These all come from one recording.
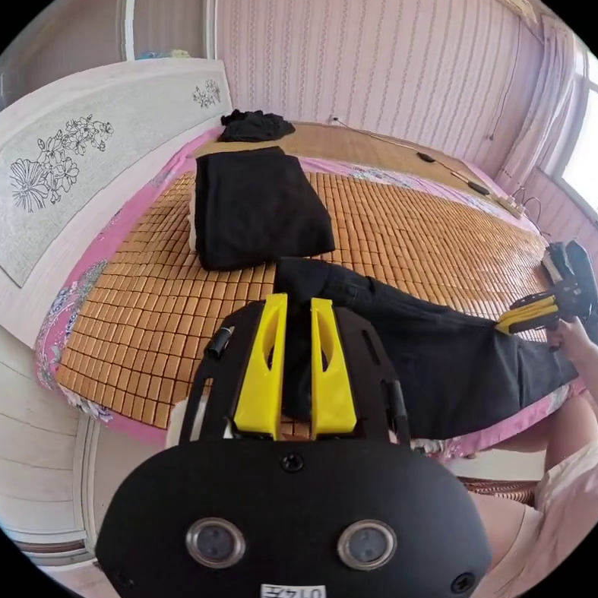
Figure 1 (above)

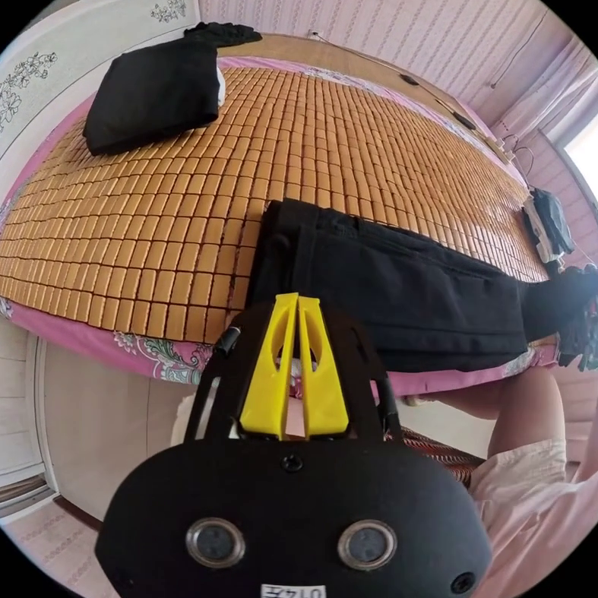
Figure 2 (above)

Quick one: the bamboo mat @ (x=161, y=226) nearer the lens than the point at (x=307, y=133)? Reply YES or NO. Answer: YES
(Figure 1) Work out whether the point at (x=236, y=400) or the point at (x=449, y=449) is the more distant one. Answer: The point at (x=449, y=449)
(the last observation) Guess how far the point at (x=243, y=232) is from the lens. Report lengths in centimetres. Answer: 24.2 cm
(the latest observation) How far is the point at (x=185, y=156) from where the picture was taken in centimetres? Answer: 25.9 cm
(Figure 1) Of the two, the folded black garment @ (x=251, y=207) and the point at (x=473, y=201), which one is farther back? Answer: The point at (x=473, y=201)
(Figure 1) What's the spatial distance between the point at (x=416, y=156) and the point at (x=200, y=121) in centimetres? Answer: 127.0 cm
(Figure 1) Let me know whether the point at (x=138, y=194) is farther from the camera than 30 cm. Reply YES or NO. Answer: YES
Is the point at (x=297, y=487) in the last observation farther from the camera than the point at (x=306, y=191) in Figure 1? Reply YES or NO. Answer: NO
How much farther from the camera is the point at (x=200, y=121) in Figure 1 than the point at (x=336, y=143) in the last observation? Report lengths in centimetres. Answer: 50.1 cm
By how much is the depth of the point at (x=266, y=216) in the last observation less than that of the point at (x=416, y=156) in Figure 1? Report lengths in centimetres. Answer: 77.4 cm
